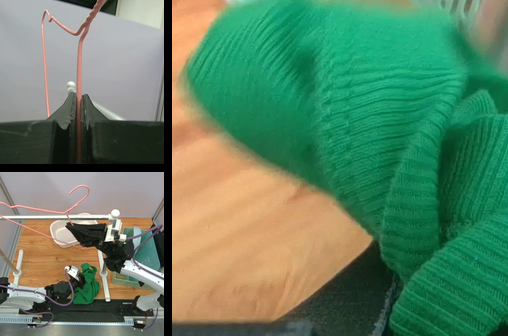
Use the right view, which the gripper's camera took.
Query: How much is the distance from the spot at pixel (500, 152) to the spot at pixel (178, 276)? (in cm) Format: JSON
Result: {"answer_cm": 24.7}
Query: How much is the distance from the spot at pixel (462, 312) to the spot at pixel (355, 70)? (in cm) Format: JSON
Result: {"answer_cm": 4.2}
Query: How much is the distance from the spot at pixel (506, 25) to the spot at pixel (472, 310)? (in cm) Format: JSON
Result: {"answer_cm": 17.7}
Query: The spot at pixel (178, 276) and the spot at pixel (462, 312): which is further from the camera? Format: JSON
Result: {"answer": "spot at pixel (178, 276)"}
Query: How much more distant than the spot at pixel (355, 70) is the spot at pixel (275, 266)? (in cm) Format: JSON
Result: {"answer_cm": 22.1}
Query: Please verify whether the lens is less than 10 cm from the spot at pixel (472, 310). Format: JSON
Result: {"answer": true}
Query: Work out which of the spot at pixel (500, 152) and the spot at pixel (506, 25) is closer to the camera. Format: JSON
Result: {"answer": "spot at pixel (500, 152)"}
